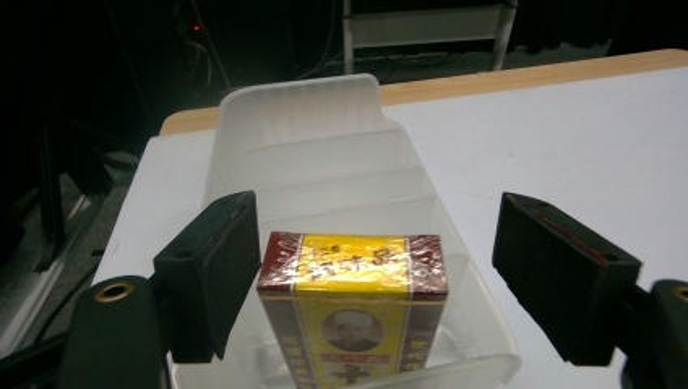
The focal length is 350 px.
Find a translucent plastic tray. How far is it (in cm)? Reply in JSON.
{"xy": [312, 149], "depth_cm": 27.8}
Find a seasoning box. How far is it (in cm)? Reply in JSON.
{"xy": [352, 287], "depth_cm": 10.8}
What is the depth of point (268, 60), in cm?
155.3
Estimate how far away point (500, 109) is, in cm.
41.4
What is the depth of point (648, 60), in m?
0.527
